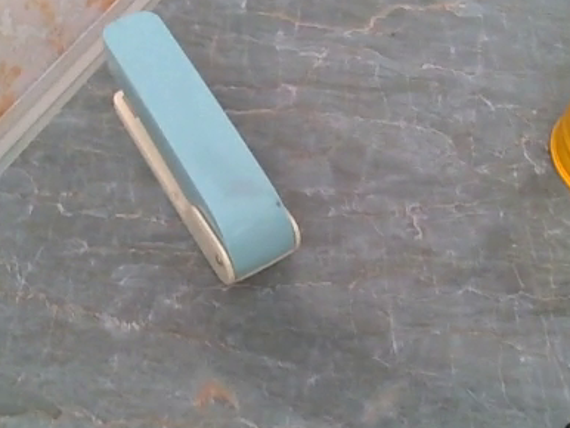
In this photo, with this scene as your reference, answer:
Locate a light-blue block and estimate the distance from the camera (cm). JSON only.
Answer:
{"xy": [200, 166], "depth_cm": 26.9}

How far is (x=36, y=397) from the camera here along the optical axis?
0.260m

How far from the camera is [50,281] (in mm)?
292

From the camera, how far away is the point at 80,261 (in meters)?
0.299

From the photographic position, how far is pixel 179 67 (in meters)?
0.295

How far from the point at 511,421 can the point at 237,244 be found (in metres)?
0.146

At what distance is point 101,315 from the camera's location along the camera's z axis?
0.283 m

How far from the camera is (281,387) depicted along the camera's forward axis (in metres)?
0.265

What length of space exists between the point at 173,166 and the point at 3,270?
0.106 m

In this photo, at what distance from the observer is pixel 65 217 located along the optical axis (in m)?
0.314

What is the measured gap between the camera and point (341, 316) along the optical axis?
285mm

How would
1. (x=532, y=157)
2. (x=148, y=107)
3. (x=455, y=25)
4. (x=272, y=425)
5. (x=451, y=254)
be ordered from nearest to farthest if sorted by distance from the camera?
1. (x=272, y=425)
2. (x=148, y=107)
3. (x=451, y=254)
4. (x=532, y=157)
5. (x=455, y=25)

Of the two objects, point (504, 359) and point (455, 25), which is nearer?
point (504, 359)

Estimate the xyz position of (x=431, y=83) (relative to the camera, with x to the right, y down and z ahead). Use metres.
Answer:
(0.094, -0.084, 0.376)

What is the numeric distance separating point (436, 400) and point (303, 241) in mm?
102

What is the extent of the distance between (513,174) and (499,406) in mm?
136

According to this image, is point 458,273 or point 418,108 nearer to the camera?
point 458,273

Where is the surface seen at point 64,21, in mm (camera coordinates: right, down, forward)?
(-169, -147, 439)
